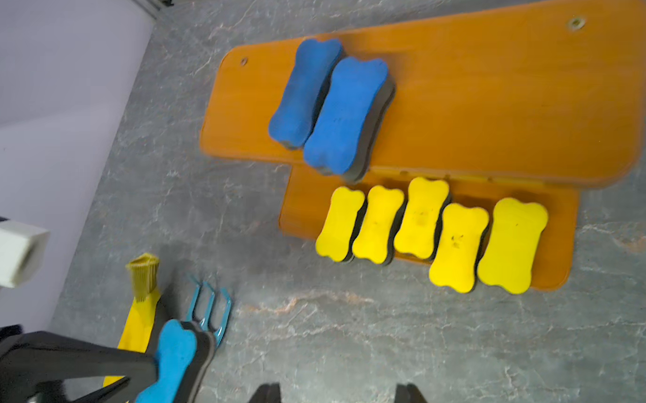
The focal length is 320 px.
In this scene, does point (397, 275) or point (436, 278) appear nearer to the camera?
point (436, 278)

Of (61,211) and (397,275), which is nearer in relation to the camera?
(397,275)

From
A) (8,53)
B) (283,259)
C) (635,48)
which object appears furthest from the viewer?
(8,53)

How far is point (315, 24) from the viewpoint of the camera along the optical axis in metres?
0.470

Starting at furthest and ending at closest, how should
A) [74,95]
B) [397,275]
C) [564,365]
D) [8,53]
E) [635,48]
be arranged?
[74,95] → [8,53] → [397,275] → [564,365] → [635,48]

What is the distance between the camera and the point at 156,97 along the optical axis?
612 mm

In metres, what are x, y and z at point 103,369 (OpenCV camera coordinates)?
(-0.140, 0.100, 0.200)

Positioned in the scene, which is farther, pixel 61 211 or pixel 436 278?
pixel 61 211

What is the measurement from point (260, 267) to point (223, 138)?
0.176 metres

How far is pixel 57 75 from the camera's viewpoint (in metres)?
0.585

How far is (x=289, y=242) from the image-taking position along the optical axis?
38.7 cm

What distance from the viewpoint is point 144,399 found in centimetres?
21.3

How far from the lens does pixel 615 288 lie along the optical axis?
0.237 meters

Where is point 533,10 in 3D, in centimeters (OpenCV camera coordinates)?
(11.9, -10.0, 18.3)

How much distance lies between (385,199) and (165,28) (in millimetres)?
599

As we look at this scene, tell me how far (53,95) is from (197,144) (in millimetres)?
289

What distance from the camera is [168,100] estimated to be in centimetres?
58.9

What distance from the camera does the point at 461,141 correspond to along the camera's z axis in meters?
0.180

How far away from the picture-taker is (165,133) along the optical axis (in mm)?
568

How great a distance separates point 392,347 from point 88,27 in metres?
0.727

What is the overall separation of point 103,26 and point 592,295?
830mm

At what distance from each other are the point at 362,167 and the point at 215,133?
0.485ft

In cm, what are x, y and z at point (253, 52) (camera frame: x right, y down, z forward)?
(-6.0, -12.0, 28.8)
